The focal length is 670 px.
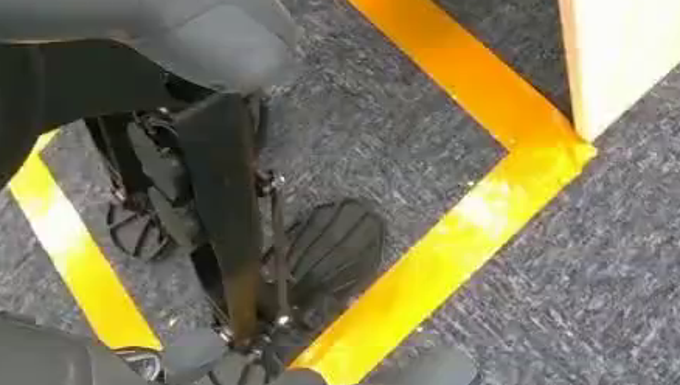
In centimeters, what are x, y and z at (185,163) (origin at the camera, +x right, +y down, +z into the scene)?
(-10.3, -1.9, 44.2)

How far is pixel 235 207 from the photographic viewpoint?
0.495 m

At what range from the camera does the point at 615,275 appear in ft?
2.065

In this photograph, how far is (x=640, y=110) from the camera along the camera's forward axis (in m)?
0.668

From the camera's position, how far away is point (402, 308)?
68.7cm

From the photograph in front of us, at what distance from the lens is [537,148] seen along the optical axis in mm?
691

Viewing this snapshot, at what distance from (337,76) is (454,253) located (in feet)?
0.846

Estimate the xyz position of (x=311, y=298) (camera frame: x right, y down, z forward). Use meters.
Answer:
(-0.031, 0.113, 0.712)

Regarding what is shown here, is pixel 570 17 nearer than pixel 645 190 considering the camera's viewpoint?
Yes

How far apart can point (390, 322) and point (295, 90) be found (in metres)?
0.304

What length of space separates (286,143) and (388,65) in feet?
0.489

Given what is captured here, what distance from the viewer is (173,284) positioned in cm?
78.0

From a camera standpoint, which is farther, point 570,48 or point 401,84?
point 401,84

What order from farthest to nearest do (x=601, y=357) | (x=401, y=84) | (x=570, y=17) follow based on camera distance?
(x=401, y=84)
(x=601, y=357)
(x=570, y=17)

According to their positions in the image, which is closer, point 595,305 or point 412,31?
point 595,305

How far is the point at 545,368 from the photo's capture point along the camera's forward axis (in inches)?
24.64

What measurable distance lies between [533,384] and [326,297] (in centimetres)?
21.9

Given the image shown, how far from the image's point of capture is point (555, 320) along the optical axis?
63.5 cm

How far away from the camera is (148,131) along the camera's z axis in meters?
0.432

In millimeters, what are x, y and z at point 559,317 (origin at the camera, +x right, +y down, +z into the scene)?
(203, 116, 636)

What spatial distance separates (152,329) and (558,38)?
0.553m

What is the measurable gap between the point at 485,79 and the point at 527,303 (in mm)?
243

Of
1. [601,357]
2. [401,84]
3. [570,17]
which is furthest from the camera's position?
[401,84]
